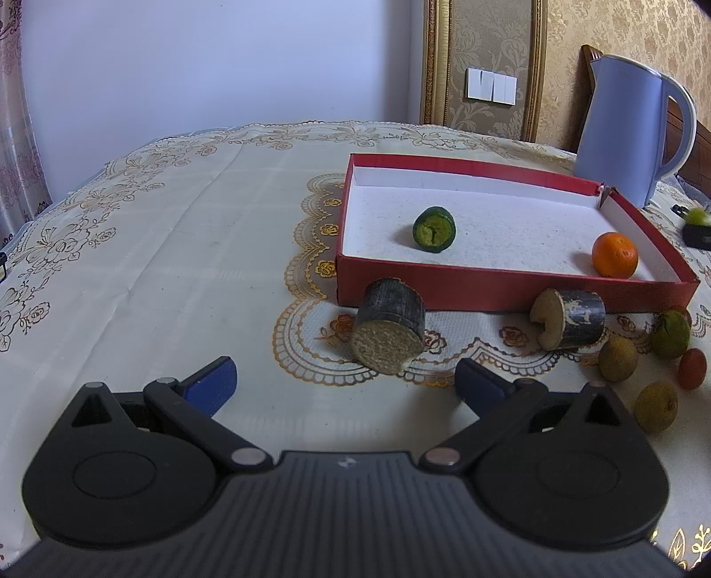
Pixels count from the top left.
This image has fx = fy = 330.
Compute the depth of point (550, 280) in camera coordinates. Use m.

Around 0.162 m.

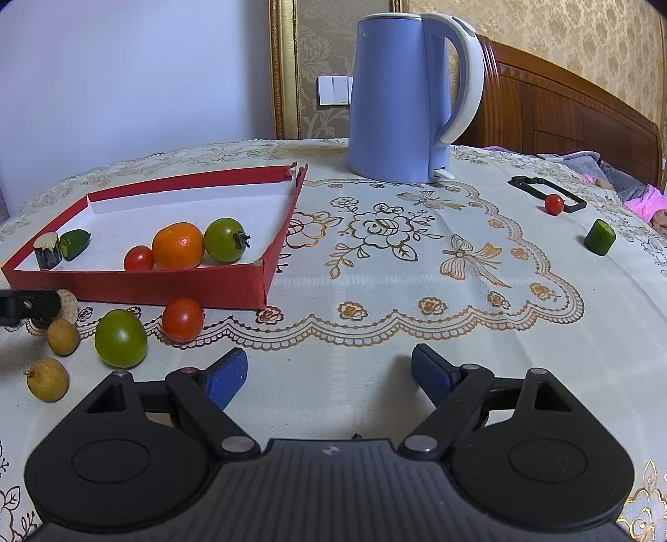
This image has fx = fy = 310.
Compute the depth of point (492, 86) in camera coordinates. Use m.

Around 0.782 m.

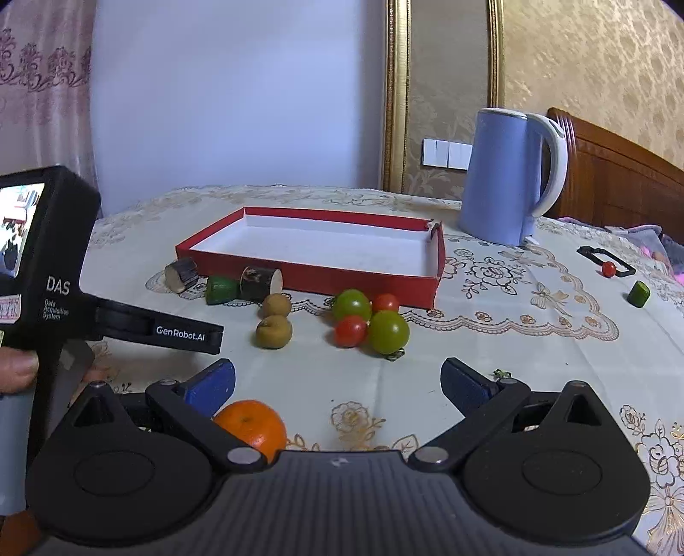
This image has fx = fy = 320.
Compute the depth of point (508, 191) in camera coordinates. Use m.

Around 0.456 m.

